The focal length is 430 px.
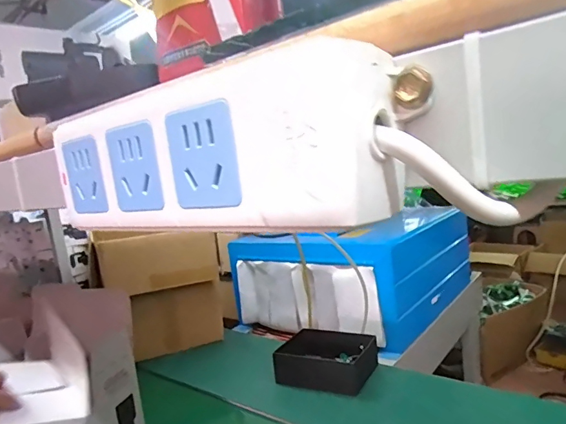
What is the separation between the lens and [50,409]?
2.000ft

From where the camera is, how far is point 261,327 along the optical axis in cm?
184.3

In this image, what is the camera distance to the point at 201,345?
1.51 m

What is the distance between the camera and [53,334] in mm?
749

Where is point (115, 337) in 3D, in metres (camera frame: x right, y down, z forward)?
(-0.322, 0.246, 0.833)

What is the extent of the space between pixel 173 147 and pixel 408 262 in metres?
1.46

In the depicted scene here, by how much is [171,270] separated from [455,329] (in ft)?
4.16

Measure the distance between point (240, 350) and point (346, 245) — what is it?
57.3 cm

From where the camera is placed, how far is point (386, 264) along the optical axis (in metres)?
1.41

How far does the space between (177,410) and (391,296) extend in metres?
0.78

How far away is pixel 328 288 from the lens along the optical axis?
1.57 metres

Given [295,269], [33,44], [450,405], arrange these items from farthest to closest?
[295,269], [450,405], [33,44]

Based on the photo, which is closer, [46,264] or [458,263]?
[46,264]

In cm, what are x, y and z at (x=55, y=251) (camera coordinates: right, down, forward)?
(-87.1, 15.7, 168.4)

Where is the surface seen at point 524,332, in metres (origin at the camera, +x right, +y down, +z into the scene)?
(1.378, 0.690, 2.348)

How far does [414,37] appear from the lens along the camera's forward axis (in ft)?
0.42

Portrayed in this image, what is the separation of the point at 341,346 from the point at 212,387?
20.80 inches

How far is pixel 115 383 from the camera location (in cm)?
83.0

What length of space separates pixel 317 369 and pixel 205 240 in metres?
0.64

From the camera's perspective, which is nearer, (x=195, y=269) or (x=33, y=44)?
(x=33, y=44)

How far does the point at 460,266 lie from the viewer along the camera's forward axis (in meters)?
2.00

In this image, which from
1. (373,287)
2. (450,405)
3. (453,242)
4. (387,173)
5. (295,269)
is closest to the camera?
(387,173)

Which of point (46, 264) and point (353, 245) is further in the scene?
point (46, 264)
